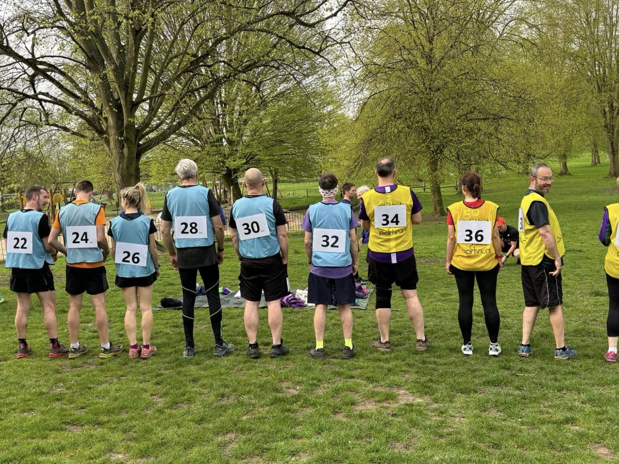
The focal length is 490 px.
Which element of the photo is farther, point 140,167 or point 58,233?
point 140,167

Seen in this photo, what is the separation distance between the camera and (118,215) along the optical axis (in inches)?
219

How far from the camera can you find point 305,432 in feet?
12.0

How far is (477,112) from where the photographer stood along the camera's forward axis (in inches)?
751

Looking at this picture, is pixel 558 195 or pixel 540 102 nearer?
pixel 540 102

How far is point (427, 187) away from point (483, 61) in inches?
895

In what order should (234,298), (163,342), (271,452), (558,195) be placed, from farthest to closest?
(558,195) > (234,298) > (163,342) > (271,452)

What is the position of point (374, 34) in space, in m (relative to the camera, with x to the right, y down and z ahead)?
(2.76, -8.34, 20.69)

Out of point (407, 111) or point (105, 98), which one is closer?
point (105, 98)

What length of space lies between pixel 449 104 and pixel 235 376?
16510 millimetres

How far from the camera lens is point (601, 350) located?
518 cm

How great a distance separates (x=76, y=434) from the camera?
3854 mm

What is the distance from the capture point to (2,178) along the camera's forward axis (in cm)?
1769

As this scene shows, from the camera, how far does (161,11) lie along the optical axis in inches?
459

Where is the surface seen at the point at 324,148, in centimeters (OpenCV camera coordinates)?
(84, -465, 2728)

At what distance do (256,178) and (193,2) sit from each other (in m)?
8.81

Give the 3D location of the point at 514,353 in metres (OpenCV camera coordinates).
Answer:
(2.21, 1.31, 5.22)

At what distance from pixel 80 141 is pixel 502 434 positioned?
20.3m

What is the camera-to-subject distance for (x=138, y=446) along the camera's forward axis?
3587 millimetres

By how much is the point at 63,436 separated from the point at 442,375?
131 inches

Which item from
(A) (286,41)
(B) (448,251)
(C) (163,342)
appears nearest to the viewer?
(B) (448,251)

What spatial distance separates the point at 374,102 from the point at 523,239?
16.4 m

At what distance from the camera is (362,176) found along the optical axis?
21890mm
